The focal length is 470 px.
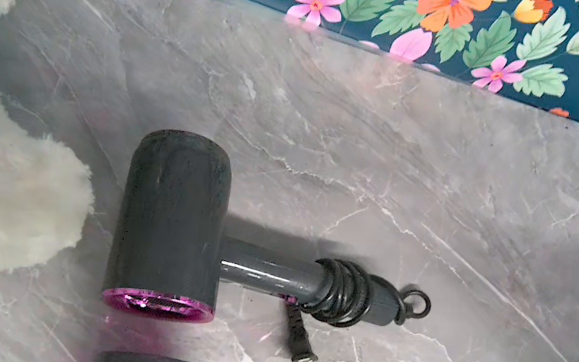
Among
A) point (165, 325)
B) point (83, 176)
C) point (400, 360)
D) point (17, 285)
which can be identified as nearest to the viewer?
point (83, 176)

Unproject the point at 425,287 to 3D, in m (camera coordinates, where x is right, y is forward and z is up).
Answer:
(0.129, 0.455, -0.098)

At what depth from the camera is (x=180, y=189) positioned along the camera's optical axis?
306 mm

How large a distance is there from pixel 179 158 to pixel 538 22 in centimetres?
41.5

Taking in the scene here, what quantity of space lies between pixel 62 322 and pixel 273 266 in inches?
5.95

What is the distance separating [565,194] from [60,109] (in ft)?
1.85

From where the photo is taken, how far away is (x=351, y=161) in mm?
469

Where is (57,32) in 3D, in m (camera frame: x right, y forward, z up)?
(-0.187, 0.384, 0.109)

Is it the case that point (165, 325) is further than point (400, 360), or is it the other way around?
point (400, 360)

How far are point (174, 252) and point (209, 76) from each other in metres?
0.19

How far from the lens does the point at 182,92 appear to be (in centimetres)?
41.4

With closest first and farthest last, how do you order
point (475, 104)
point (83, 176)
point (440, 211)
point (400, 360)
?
point (83, 176), point (400, 360), point (440, 211), point (475, 104)

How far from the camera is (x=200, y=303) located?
0.940 feet

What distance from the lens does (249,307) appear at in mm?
370

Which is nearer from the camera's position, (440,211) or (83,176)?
(83,176)

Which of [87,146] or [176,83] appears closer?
[87,146]

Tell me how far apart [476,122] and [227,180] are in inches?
13.85

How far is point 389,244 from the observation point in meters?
0.46

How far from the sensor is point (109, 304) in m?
0.31

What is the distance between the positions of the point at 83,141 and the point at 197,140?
10.2cm

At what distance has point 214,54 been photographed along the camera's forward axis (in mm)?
444

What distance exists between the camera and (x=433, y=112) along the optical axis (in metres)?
0.54

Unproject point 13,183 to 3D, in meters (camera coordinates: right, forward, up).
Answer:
(-0.127, 0.211, -0.002)
